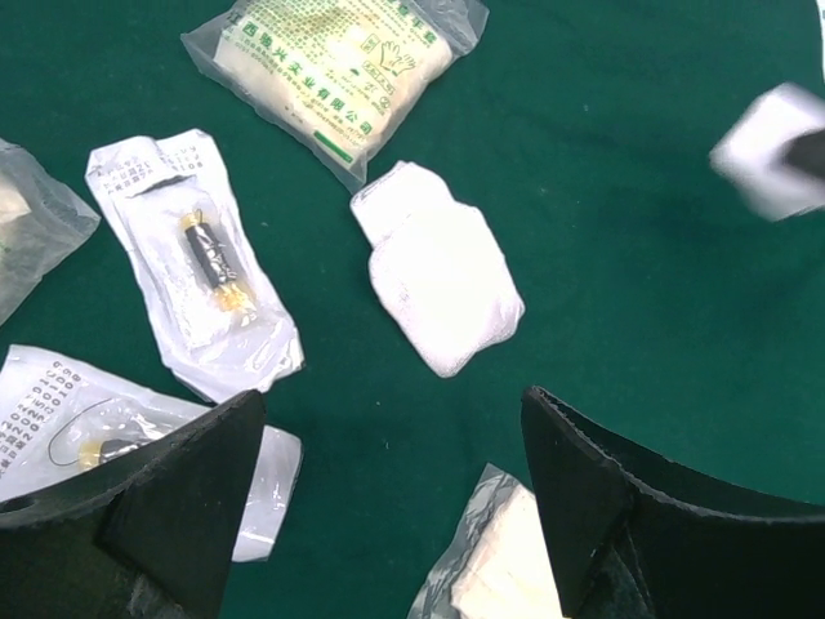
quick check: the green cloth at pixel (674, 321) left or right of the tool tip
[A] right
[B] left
A
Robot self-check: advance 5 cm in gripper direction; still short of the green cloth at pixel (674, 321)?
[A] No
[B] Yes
B
